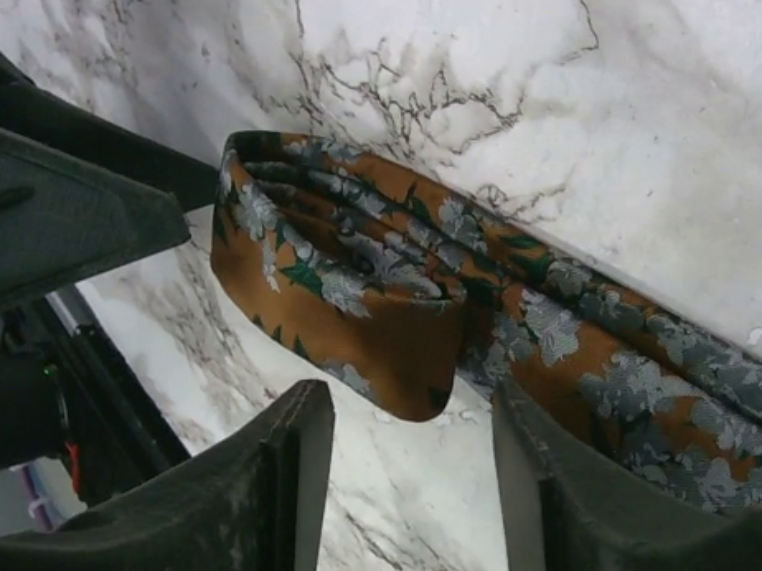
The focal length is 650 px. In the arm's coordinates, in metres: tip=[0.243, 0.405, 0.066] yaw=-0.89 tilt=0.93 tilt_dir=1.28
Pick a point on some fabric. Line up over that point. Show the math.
Fabric: pixel (503, 314)
Going straight down, the gripper lands at: (494, 366)
Offset right in the image ≈ 0.004 m
Offset up in the image ≈ 0.015 m
Image right, in the arm's axes = (cos(yaw), sin(yaw)) = (cos(-0.89), sin(-0.89)) = (0.629, -0.777)
Image up, in the arm's axes = (-sin(yaw), cos(yaw)) = (0.777, 0.629)
Move = offset right · image right + offset up · image up = 0.004 · (0.629, -0.777) + 0.015 · (0.777, 0.629) = (0.014, 0.006) m
Target = tip + move = (0.243, 0.405) + (0.014, 0.006) = (0.257, 0.411) m
Distance to move = √(0.014² + 0.006²) = 0.015 m
Lined up already (within 0.02 m)? 0.015 < 0.02, so yes
